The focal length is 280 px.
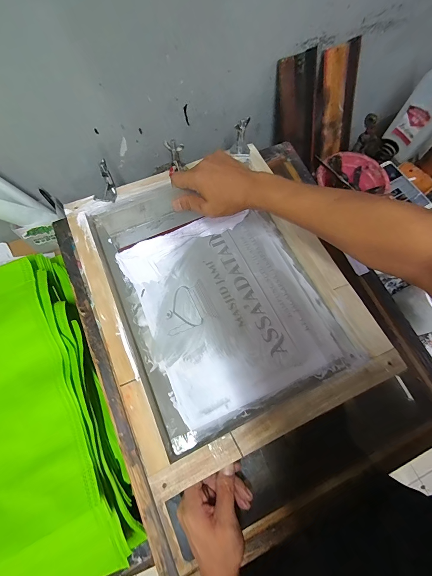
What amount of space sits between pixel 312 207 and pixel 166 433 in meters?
0.349

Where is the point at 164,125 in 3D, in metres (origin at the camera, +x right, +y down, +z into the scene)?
(-0.104, -0.330, 0.562)

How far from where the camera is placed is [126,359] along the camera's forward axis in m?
0.374

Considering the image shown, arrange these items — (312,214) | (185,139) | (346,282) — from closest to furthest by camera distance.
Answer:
1. (312,214)
2. (346,282)
3. (185,139)

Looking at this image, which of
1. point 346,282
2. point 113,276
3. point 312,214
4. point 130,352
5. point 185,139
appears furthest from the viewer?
point 185,139

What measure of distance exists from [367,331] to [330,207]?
184 millimetres

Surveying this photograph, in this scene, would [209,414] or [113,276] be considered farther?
[113,276]

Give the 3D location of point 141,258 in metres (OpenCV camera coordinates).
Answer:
(-0.126, -0.050, 0.469)

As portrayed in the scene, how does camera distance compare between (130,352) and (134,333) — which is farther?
(134,333)

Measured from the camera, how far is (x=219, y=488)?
33.5cm

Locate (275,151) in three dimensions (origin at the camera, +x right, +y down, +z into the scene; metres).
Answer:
(0.124, -0.284, 0.577)

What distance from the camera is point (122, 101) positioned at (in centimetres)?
49.0

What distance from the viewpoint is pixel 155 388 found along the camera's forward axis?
393 mm

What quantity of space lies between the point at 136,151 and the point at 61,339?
40.5 cm

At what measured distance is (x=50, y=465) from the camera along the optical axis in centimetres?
41.5

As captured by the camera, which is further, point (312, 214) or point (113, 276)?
point (113, 276)

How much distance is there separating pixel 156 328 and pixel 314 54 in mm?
614

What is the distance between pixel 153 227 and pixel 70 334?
0.244 m

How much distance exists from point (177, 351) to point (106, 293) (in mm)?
136

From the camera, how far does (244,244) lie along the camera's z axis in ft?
1.604

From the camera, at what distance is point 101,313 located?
1.305ft

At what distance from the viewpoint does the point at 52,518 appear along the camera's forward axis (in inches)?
15.08

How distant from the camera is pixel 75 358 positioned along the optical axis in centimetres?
48.4
